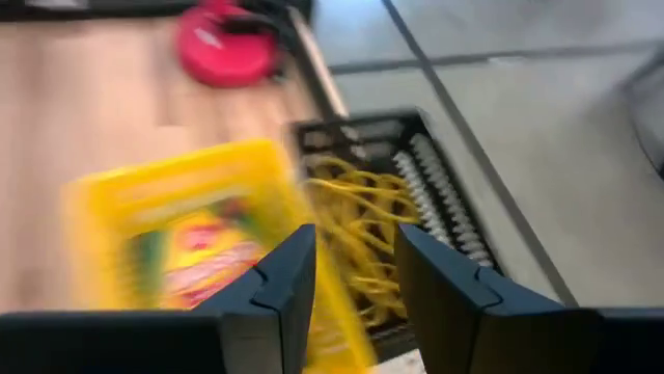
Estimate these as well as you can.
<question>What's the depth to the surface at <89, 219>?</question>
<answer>17.4 cm</answer>
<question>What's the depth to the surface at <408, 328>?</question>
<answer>21.3 cm</answer>
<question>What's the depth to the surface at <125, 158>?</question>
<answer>38.6 cm</answer>
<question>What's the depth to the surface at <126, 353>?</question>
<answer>3.6 cm</answer>
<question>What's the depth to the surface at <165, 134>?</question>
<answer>41.2 cm</answer>
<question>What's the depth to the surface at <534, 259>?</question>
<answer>144.0 cm</answer>
